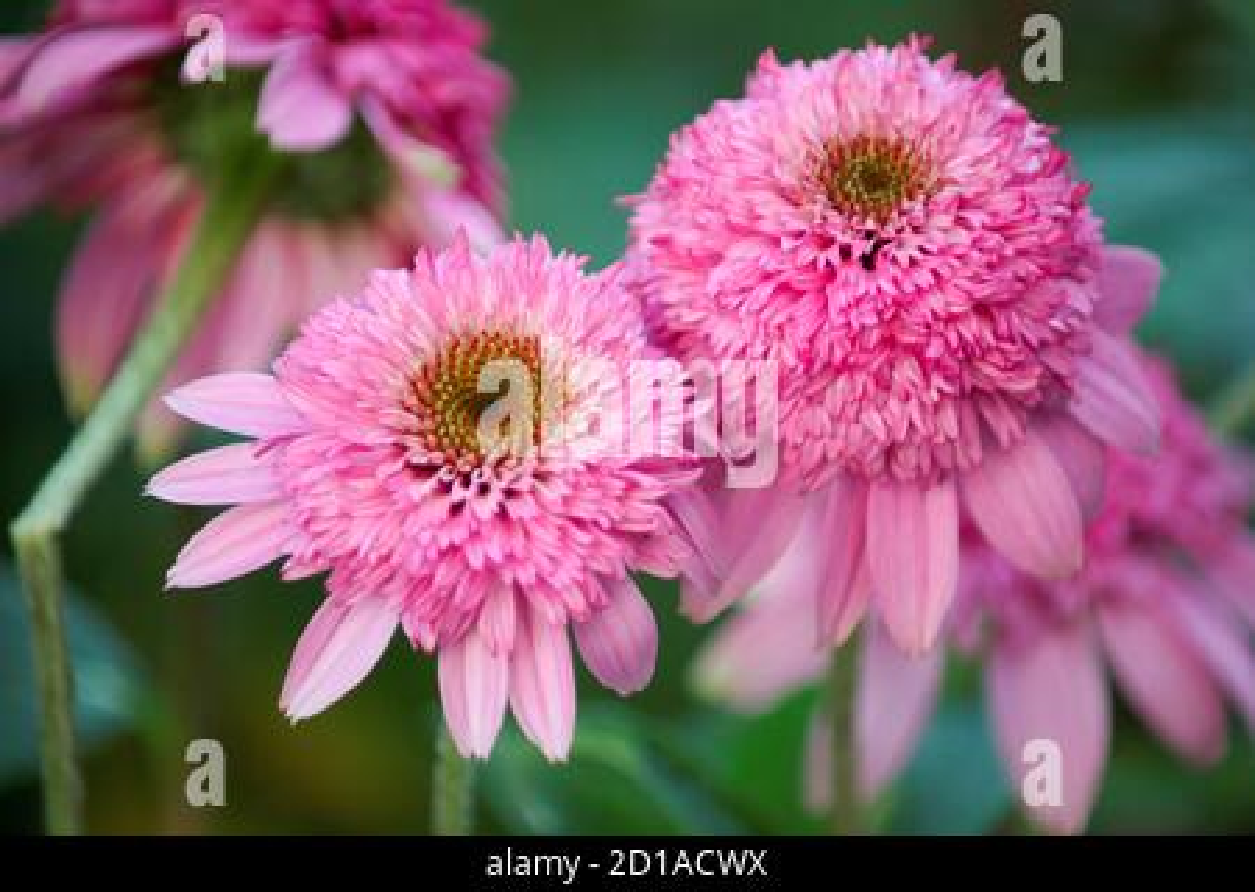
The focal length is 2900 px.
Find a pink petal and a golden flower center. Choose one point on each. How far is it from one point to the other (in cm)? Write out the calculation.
Pink petal: at (1052, 714), depth ≈ 46.2 cm
Golden flower center: at (481, 397), depth ≈ 37.2 cm
Gap in the image plane ≈ 10.0 cm
Depth gap = 46.2 - 37.2 = 9.0 cm
Straight-line distance = √(gap in the image plane² + depth gap²) = √(10.0² + 9.0²) = 13.5 cm
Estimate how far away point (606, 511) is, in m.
0.362
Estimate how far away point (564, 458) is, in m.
0.365
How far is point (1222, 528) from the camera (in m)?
0.497
